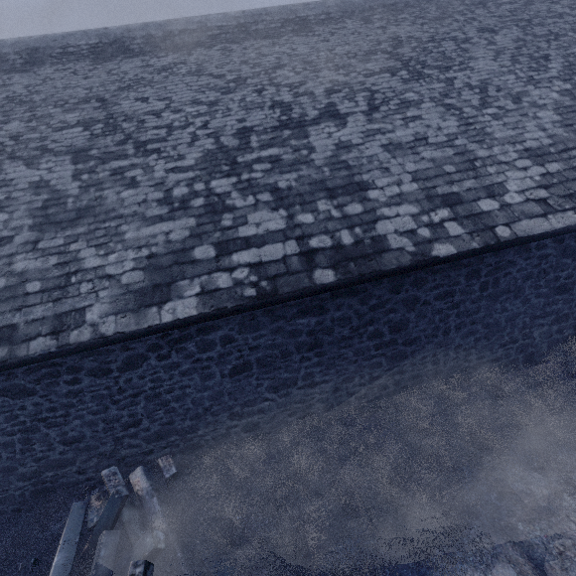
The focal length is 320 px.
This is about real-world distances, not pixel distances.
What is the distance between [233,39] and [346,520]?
11188 millimetres

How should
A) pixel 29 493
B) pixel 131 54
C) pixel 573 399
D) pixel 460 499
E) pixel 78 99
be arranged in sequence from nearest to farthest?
pixel 460 499 < pixel 29 493 < pixel 573 399 < pixel 78 99 < pixel 131 54

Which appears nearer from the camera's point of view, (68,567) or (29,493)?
(68,567)

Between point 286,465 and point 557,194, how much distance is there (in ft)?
22.1

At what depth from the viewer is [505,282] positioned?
19.3 ft

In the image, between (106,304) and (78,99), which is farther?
(78,99)

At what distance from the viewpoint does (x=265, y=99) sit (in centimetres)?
728

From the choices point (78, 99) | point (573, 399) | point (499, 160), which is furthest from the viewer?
point (78, 99)

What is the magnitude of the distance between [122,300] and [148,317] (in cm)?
52

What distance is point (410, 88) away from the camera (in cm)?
748

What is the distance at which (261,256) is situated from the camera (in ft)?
16.7

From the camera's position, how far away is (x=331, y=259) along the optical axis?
16.7ft

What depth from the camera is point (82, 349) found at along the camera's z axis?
4.33m

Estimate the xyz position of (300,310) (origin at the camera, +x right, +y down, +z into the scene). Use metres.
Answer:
(0.19, 0.36, 5.12)

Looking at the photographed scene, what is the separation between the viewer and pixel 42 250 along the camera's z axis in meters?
5.06

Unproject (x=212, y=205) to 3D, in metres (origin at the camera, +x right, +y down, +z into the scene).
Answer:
(-1.35, -1.47, 5.60)

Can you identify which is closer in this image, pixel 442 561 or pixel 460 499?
pixel 442 561

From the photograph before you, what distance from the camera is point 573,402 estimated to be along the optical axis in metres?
5.27

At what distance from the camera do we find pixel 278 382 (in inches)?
214

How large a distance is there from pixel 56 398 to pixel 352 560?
4621 millimetres

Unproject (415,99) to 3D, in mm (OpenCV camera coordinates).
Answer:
(2845, -4213, 7255)

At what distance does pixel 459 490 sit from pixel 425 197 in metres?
4.65

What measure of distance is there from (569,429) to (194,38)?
473 inches
